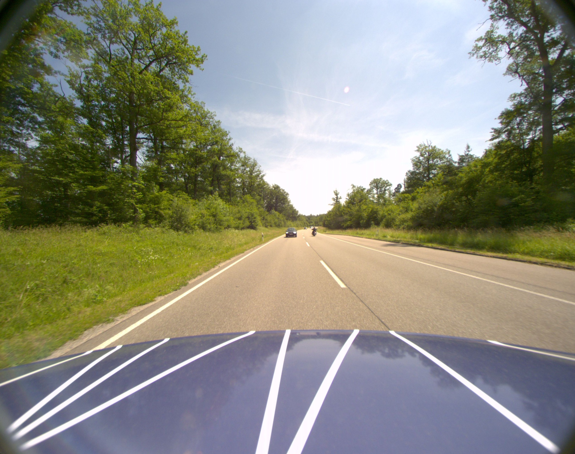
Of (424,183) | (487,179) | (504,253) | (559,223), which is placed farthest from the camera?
(424,183)

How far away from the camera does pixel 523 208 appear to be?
49.0 feet

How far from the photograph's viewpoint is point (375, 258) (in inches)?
387

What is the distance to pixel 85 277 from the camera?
6.90 metres

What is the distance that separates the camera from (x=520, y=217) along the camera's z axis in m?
15.6

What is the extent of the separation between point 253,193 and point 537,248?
67.0 meters

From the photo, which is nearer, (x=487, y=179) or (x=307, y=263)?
(x=307, y=263)

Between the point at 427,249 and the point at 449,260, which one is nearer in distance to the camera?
the point at 449,260

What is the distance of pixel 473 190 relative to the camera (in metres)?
18.9

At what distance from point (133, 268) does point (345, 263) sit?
30.3 ft

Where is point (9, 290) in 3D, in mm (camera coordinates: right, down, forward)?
(-6983, 1519, 5056)

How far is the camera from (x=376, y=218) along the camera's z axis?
40215mm

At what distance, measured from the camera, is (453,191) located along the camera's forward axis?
69.7 feet

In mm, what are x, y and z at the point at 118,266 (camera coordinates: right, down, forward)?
(-7046, 1523, 8368)

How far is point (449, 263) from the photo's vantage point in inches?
322

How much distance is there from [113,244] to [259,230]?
32.9 metres

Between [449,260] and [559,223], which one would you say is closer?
[449,260]

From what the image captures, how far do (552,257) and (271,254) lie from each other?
521 inches

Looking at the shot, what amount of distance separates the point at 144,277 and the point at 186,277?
6.79 ft

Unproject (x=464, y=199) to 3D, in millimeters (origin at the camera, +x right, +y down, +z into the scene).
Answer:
(18792, -3148, 21566)

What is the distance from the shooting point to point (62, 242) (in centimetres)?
921

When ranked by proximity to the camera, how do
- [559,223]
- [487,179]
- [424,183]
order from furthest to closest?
[424,183], [487,179], [559,223]

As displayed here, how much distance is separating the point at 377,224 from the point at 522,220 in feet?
86.3
